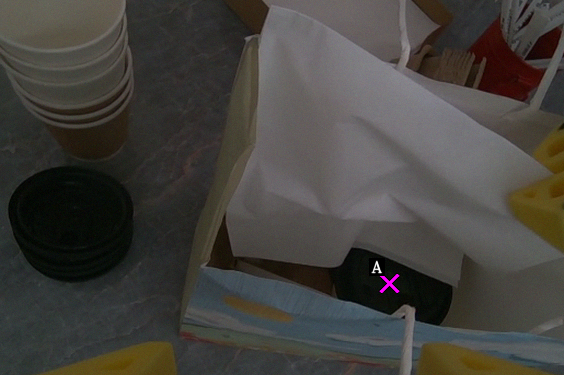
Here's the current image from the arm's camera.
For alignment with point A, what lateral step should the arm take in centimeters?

It comes to 6.7 cm right.

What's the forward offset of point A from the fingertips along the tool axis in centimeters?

18.6 cm along the approach axis.

